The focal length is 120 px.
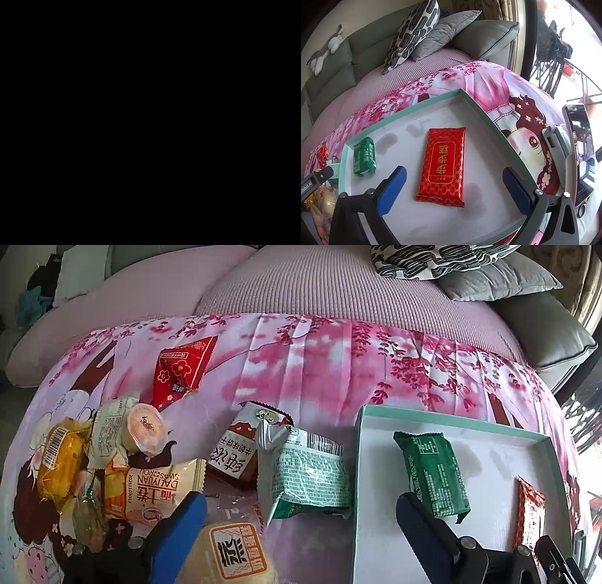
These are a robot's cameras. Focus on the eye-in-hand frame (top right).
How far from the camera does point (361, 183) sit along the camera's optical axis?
5.74 inches

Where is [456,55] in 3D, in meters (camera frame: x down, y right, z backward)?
(-0.323, 0.012, -0.408)

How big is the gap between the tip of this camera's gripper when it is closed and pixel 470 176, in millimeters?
30

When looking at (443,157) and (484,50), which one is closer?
(443,157)

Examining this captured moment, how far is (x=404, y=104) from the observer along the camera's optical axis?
0.26 metres

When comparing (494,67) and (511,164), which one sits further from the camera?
(494,67)

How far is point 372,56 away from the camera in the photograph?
569 millimetres

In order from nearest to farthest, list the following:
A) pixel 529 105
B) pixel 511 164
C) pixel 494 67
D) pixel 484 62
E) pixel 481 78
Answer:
pixel 511 164 → pixel 529 105 → pixel 481 78 → pixel 494 67 → pixel 484 62

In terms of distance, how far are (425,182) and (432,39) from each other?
527 mm

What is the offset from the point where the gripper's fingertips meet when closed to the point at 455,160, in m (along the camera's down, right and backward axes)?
(-0.003, 0.002, -0.015)

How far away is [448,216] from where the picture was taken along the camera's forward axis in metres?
0.11

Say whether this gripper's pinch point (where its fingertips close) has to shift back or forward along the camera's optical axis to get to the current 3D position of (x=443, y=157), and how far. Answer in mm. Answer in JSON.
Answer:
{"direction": "forward", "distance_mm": 19}

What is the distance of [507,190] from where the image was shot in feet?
0.40

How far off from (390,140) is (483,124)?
168 millimetres

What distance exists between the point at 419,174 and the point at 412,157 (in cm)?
3.2

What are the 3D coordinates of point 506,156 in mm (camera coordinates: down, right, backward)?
(31, 69, -139)

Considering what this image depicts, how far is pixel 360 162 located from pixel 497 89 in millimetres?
310

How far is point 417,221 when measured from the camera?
111 millimetres

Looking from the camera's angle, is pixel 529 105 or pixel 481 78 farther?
pixel 481 78

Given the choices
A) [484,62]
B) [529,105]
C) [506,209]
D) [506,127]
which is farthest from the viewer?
[484,62]

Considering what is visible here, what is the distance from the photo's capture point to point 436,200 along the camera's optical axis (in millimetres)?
122

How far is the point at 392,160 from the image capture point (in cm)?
16.9

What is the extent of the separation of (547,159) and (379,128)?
306 mm

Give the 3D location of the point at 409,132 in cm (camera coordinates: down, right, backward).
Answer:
(-0.2, -8.0, -19.9)

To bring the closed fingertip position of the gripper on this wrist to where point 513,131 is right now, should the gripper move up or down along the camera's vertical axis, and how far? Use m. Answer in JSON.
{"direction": "up", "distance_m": 0.039}

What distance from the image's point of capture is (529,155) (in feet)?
0.46

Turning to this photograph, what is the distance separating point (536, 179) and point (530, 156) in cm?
3.6
